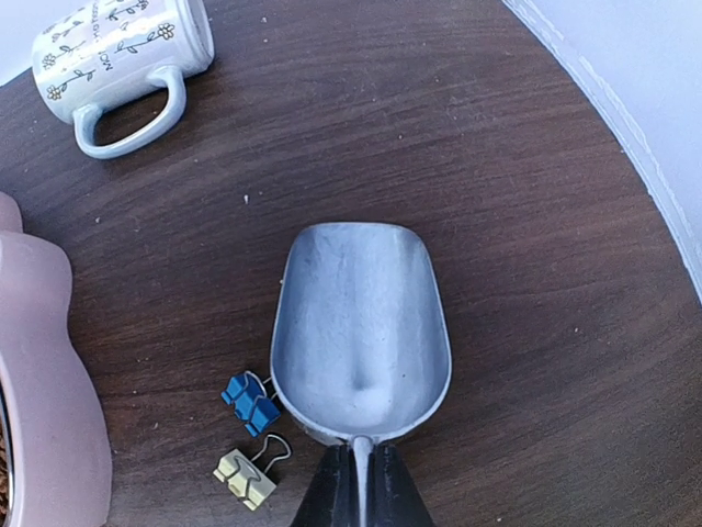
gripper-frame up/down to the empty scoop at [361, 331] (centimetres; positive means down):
-1.2
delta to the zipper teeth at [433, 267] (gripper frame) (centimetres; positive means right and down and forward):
Not in view.
